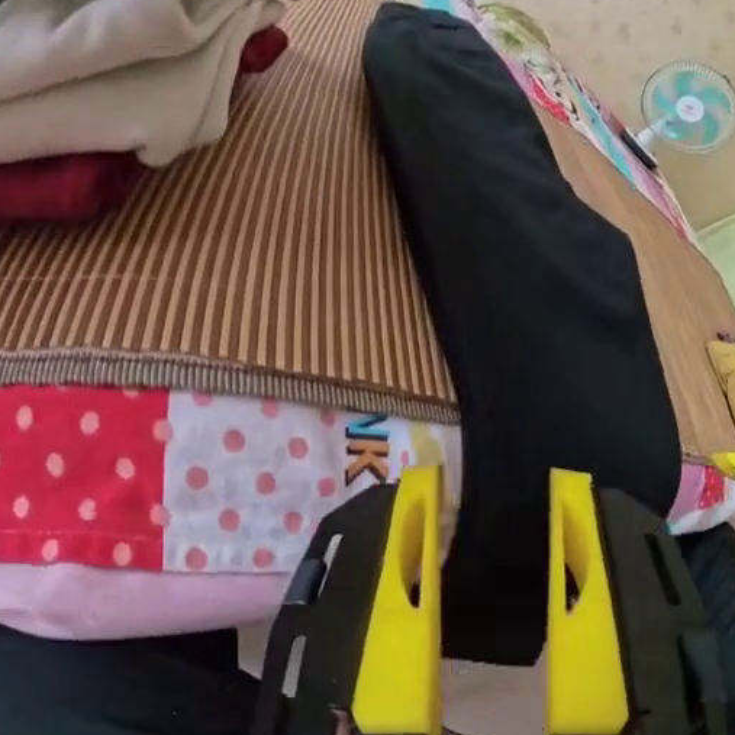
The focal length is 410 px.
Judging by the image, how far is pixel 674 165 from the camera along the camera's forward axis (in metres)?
1.530

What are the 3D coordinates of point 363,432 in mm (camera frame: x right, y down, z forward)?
(-2, 31, 199)

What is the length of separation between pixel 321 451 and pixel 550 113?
936 millimetres

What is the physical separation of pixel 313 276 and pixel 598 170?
0.819 metres

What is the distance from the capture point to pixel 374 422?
20.4 cm

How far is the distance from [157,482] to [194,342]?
0.189ft

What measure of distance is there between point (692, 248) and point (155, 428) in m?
1.438

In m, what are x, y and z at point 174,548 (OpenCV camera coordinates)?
(-0.079, 0.063, 0.144)

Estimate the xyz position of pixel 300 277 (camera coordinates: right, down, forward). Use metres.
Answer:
(-0.036, -0.047, 0.220)

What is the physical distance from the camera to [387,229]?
277 mm

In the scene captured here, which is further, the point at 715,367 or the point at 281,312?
the point at 715,367

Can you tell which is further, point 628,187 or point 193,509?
point 628,187

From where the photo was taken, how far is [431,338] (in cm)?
24.4

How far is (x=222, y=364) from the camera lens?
0.175 m

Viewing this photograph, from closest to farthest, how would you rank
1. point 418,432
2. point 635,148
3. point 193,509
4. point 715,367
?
point 193,509 < point 418,432 < point 715,367 < point 635,148

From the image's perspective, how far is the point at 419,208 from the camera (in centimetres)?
27.0

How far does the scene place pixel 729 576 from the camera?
34.2 centimetres

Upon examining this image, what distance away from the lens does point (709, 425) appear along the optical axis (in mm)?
467

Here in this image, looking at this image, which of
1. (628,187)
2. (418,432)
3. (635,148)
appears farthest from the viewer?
(635,148)

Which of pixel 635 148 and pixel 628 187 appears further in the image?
pixel 635 148

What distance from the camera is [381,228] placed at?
0.274 m

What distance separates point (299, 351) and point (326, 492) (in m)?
0.065
